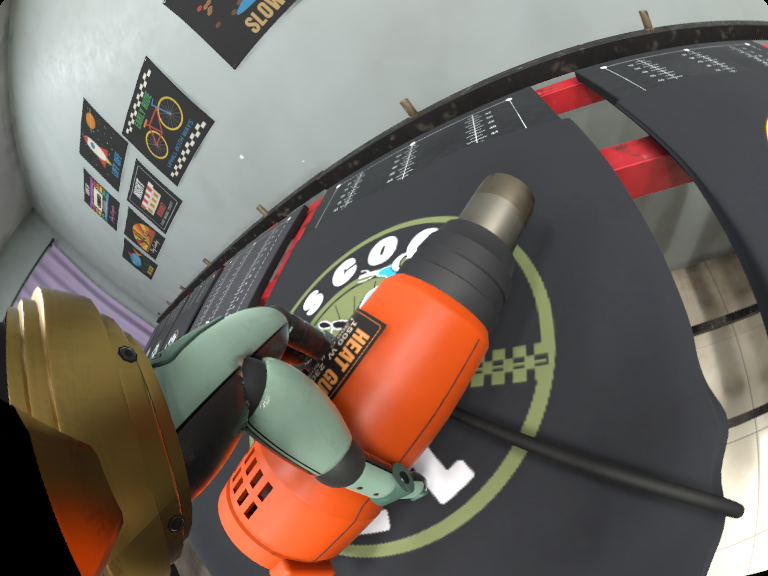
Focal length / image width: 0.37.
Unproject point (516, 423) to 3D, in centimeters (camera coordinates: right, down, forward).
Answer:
(6.4, 6.6, 11.9)

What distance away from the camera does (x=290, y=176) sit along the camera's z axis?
73.9 cm

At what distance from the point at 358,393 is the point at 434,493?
0.077 metres

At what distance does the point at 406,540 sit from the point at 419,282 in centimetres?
13.4

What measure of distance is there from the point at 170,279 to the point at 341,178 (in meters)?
1.528

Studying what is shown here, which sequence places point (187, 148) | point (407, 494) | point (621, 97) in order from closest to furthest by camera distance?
point (407, 494)
point (621, 97)
point (187, 148)

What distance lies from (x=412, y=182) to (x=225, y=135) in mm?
640

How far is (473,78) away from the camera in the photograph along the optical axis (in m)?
0.447

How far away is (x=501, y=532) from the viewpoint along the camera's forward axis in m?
0.088

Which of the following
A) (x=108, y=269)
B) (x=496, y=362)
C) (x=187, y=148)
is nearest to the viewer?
(x=496, y=362)

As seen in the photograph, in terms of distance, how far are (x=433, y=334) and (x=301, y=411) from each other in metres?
0.058

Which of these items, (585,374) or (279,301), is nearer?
(585,374)

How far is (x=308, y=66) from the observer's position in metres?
0.478

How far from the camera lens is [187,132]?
2.083ft

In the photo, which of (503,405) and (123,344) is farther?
(503,405)

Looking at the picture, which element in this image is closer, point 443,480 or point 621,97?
point 443,480

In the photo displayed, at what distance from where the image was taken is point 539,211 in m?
0.187

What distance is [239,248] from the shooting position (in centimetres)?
92.5

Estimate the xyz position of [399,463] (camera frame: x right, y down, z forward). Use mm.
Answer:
(6, 70, 100)

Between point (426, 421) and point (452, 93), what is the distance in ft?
1.978

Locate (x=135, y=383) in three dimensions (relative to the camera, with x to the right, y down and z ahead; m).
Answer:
(-0.040, 0.015, 0.032)

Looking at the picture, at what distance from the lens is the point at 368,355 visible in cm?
10.8

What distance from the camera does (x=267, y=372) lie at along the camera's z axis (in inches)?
2.80
